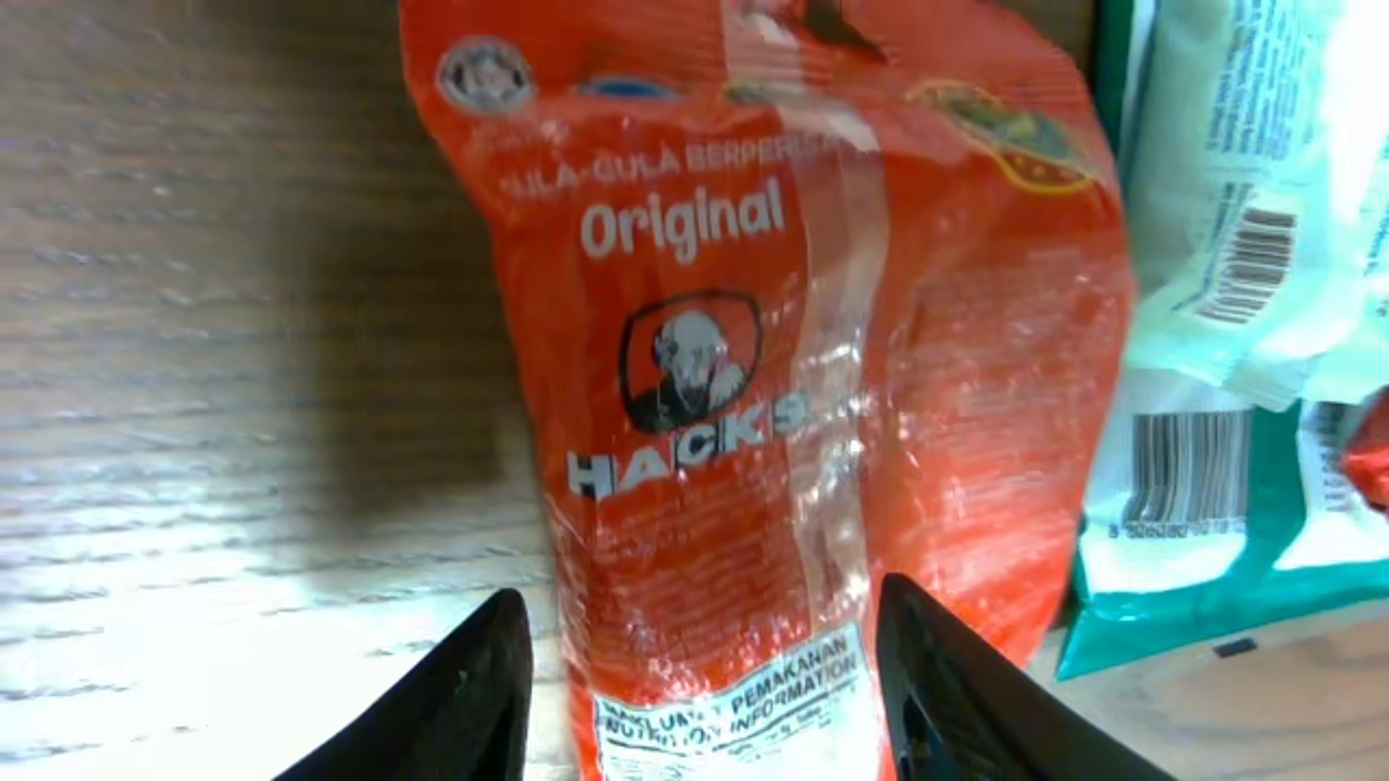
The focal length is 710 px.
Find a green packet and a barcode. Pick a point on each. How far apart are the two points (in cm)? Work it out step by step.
Green packet: pixel (1231, 534), depth ≈ 17.5 cm
Barcode: pixel (1255, 261), depth ≈ 13.6 cm
Difference in the image plane ≈ 6.7 cm
Depth difference = 17.5 - 13.6 = 3.9 cm
Total distance = √(difference in the image plane² + depth difference²) = √(6.7² + 3.9²) = 7.8 cm
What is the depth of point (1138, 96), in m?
0.145
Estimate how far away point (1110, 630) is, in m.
0.173
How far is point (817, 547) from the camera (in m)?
0.100
